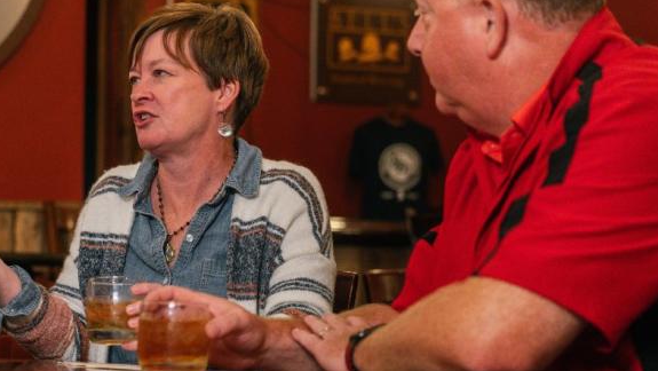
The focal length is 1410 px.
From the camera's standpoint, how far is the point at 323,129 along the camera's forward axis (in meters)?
8.46

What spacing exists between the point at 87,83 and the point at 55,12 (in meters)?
3.85

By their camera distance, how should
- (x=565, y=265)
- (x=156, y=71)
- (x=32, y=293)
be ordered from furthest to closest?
(x=156, y=71) → (x=32, y=293) → (x=565, y=265)

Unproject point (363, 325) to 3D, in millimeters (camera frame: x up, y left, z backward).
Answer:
(-178, -43, -1820)

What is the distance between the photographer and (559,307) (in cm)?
135

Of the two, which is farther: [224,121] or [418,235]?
[418,235]

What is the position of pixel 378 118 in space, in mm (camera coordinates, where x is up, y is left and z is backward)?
(399, -291, -8475)

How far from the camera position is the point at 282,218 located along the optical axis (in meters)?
2.30

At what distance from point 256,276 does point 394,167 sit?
6.10 meters

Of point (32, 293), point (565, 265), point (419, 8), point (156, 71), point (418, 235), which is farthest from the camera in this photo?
point (418, 235)

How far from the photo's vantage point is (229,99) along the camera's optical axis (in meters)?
2.49

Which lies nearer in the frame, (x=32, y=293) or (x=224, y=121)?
(x=32, y=293)

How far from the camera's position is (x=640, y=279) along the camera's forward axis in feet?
4.56

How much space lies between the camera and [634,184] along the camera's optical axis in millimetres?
1409

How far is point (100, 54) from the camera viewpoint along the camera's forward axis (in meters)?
7.95

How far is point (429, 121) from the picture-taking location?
29.1 feet

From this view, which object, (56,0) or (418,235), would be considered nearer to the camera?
(56,0)

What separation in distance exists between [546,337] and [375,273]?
144 cm

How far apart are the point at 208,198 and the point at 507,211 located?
91cm

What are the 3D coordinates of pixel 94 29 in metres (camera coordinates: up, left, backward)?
(0.97, 1.45, -8.64)

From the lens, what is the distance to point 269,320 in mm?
1769

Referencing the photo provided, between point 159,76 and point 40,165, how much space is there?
2272mm

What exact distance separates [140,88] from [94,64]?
19.5ft
